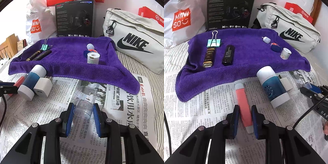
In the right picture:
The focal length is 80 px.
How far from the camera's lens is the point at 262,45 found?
0.827 ft

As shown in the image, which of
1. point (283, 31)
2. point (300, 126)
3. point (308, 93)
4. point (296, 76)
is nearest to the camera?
point (300, 126)

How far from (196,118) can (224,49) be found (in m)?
0.186

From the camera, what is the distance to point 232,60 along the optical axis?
17.6 cm

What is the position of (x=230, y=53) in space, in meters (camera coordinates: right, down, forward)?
(-0.037, -0.070, 0.179)

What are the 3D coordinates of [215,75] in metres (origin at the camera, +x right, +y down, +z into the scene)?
(-0.051, -0.010, 0.121)

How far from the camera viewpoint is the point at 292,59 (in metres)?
0.234

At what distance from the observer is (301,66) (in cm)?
20.6

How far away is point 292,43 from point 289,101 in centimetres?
32.7

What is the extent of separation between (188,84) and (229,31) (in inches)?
9.22

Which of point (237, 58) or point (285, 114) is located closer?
point (285, 114)

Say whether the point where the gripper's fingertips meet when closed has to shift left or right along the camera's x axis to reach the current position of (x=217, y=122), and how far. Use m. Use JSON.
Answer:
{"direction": "left", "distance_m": 0.044}

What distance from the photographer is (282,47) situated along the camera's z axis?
0.883 ft

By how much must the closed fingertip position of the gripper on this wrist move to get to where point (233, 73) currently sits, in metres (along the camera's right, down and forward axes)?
(-0.019, -0.059, 0.007)

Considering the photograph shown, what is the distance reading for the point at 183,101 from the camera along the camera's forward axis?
0.357 ft

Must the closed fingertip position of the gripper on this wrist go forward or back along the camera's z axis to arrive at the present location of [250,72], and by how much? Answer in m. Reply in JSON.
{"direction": "forward", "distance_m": 0.020}

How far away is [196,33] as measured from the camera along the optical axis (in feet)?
0.802

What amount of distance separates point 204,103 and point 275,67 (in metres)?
0.164

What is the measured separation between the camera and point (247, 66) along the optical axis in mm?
134

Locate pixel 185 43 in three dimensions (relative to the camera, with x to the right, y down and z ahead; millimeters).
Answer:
(-255, -172, 228)

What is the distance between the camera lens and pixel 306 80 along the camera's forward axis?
0.200 meters

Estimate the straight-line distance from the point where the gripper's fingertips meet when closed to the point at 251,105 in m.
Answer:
0.013

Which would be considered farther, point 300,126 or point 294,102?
point 294,102

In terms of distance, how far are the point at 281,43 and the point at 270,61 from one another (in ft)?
0.632

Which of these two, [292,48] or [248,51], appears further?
[292,48]

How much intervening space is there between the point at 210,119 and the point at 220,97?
4.5cm

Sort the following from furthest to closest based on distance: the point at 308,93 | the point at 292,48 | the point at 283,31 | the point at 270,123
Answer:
1. the point at 283,31
2. the point at 292,48
3. the point at 308,93
4. the point at 270,123
